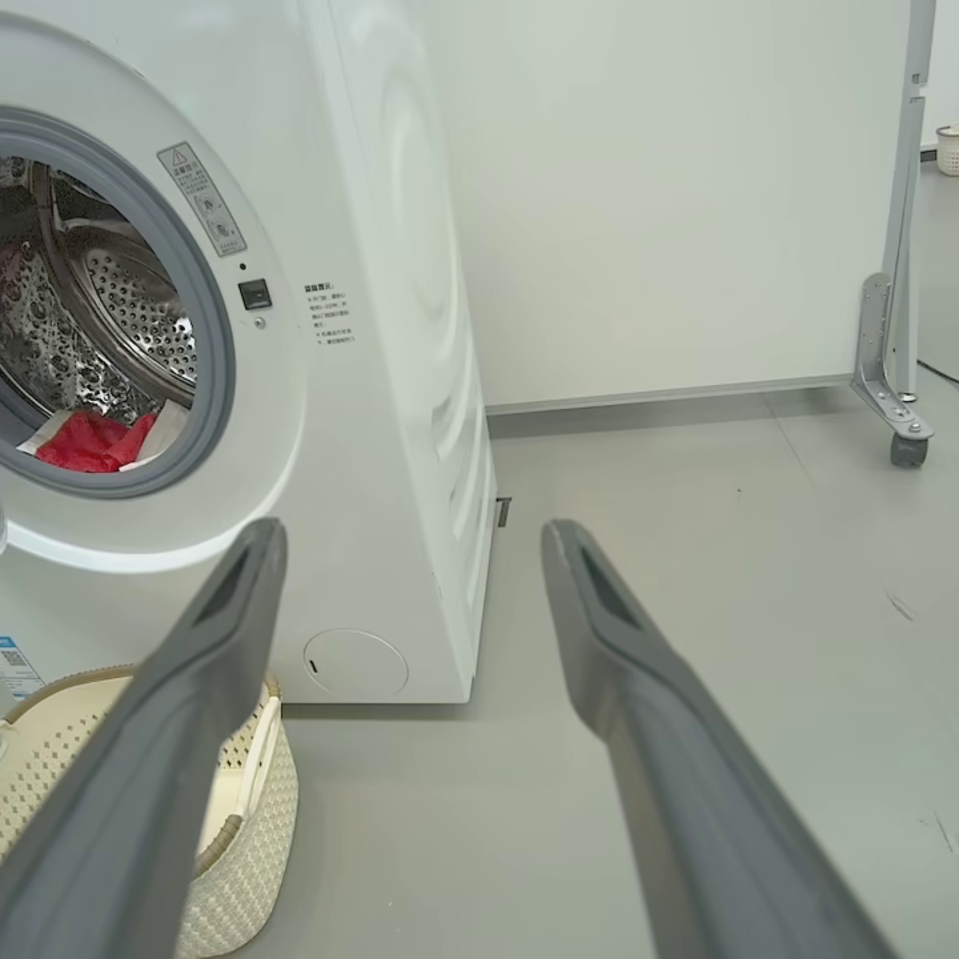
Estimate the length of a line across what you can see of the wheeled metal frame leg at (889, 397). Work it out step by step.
Real size: about 24.0 cm
Opposite edges: (861, 300), (909, 466)
Size in pixels = sqrt((909 - 861)^2 + (466 - 300)^2) = 173 px
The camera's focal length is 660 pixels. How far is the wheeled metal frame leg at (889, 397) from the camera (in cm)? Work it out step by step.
Depth = focal length * real size / size in pixels = 660 * 24.0 / 173 = 91.6 cm
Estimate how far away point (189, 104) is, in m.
0.389
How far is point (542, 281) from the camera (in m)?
0.969
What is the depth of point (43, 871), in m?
0.053
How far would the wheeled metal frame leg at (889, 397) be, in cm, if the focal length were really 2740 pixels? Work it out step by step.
Depth = focal length * real size / size in pixels = 2740 * 24.0 / 173 = 380.1 cm
